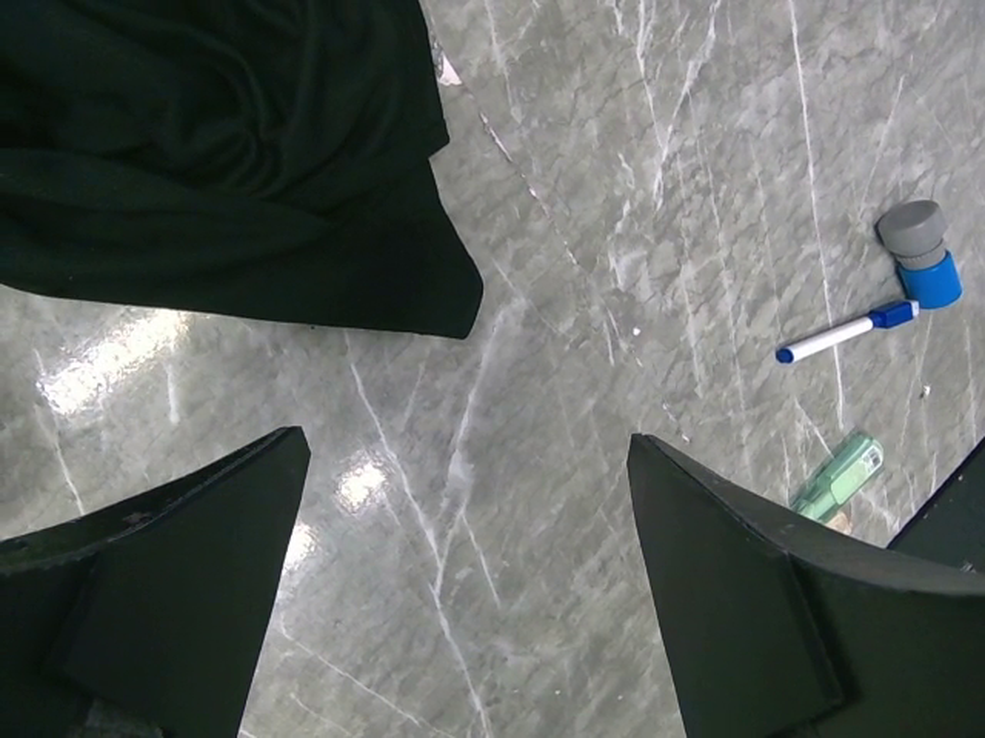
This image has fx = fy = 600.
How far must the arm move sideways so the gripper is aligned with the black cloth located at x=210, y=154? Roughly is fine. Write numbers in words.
Left ninety-eight millimetres.

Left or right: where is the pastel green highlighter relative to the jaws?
Right.

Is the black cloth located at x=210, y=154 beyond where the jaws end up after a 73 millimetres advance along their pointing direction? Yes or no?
Yes.

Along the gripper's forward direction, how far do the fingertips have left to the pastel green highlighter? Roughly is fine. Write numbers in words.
One hundred twenty-two millimetres.

